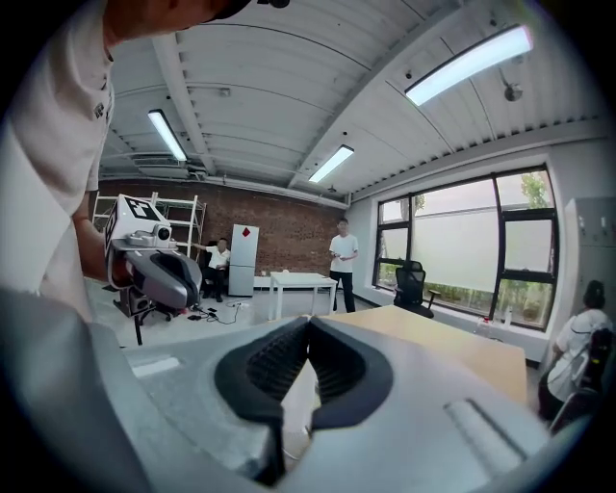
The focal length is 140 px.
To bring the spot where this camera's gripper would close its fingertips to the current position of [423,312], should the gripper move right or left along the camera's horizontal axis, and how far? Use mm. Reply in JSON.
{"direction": "right", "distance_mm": 1652}

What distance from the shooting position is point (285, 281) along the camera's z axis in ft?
5.700

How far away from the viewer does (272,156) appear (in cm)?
262.8

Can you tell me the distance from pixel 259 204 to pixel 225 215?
0.893 m

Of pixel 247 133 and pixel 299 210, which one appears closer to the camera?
pixel 247 133

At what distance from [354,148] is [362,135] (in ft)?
1.167

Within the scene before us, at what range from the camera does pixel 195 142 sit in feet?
5.830

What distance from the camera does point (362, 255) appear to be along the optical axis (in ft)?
12.494

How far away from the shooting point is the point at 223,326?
1727 mm

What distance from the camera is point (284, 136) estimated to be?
6.710 ft

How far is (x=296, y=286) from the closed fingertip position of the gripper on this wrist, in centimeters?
168.4

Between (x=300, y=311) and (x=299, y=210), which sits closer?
(x=300, y=311)

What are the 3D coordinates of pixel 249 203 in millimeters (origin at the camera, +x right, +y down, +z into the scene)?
(-1523, -1056, 3491)

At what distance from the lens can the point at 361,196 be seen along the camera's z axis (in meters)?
3.815

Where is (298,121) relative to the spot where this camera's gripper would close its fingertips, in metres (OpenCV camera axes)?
(-0.142, -1.832, 1.618)

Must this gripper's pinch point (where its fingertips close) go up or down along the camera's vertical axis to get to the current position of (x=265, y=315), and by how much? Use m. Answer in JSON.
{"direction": "down", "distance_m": 1.181}

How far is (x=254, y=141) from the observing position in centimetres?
215.4

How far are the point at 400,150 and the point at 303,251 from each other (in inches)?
128.98

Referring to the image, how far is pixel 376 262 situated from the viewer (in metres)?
3.639

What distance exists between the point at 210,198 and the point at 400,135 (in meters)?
4.129

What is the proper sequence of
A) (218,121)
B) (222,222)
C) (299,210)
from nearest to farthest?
(218,121), (222,222), (299,210)

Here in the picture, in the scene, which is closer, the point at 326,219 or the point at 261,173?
the point at 261,173

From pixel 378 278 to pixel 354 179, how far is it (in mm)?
2623

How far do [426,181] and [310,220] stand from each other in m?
2.990

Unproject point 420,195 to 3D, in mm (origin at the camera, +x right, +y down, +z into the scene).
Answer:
(2429, -1071, 2636)

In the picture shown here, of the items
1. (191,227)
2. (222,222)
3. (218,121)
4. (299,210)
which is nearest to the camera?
(218,121)

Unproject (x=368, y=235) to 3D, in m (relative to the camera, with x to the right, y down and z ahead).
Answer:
(1.558, -0.248, 3.669)
